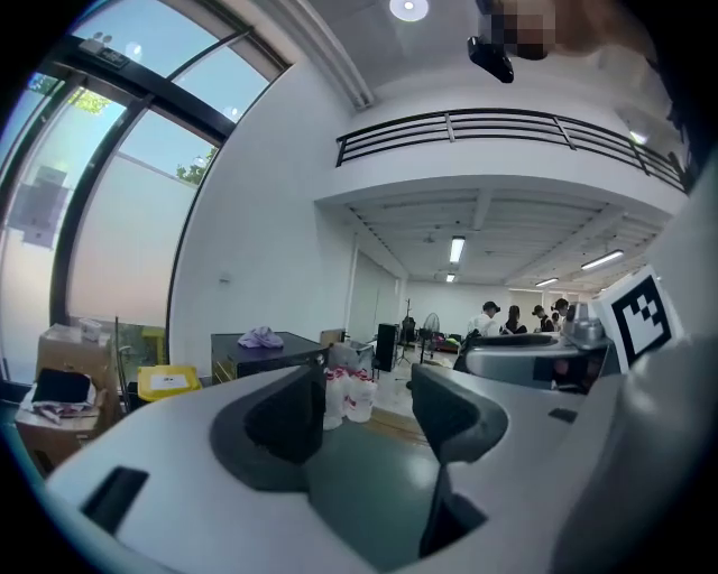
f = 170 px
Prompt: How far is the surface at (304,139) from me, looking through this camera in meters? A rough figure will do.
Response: 1.7 m

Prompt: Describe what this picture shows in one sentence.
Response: A fisheye view past a gripper shows a bright white-walled room with tall windows on the left, a railed balcony above, and several people in the background.

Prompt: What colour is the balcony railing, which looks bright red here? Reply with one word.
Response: Black

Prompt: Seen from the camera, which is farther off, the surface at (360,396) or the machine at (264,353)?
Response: The surface at (360,396)

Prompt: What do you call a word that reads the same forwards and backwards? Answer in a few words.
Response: A palindrome

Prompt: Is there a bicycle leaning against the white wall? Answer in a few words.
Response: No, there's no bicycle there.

